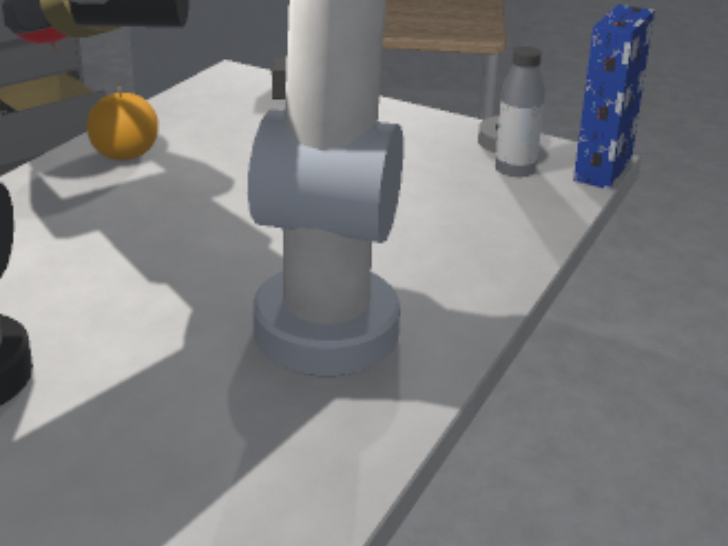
Prompt: What distance separates the bottle at [521, 116] from the camera?
A. 484.8 centimetres
B. 108.1 centimetres
C. 228.9 centimetres
D. 1026.8 centimetres
Response: B

Prompt: The box at [614, 93] and the surface at [9, 239]: which is further from the camera?
A. the surface at [9, 239]
B. the box at [614, 93]
Response: B

Prompt: How far away from the viewer does the surface at [91, 266] sit?
A. 191.8 centimetres
B. 94.6 centimetres
Response: B

Prompt: How far from the camera would you say the surface at [715, 445] is?
A. 202.9 centimetres
B. 108.7 centimetres
Response: A

Prompt: Tell me the distance between the camera and the surface at [525, 509].
A. 187.3 centimetres
B. 284.2 centimetres
Response: A

Prompt: What depth does the camera see the surface at [397, 149] at?
A. 78.3 centimetres
B. 37.6 centimetres
C. 339.2 centimetres
D. 163.0 centimetres
Response: A

Prompt: depth of the surface at [408, 18] relative to the surface at [319, 295], how much more
A. 89.8 centimetres
B. 190.6 centimetres
Response: B

